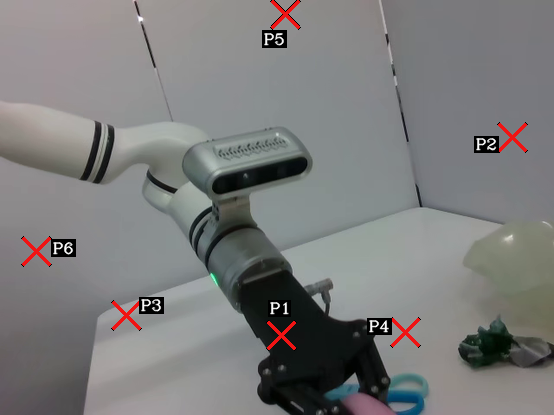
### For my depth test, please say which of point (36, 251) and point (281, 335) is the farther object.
point (36, 251)

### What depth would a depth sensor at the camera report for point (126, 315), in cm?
80.2

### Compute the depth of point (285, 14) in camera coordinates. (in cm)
88.1

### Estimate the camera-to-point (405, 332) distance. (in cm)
53.2

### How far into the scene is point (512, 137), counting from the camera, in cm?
69.9

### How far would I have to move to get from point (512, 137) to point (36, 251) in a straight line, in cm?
72.7

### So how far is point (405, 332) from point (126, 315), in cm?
45.3

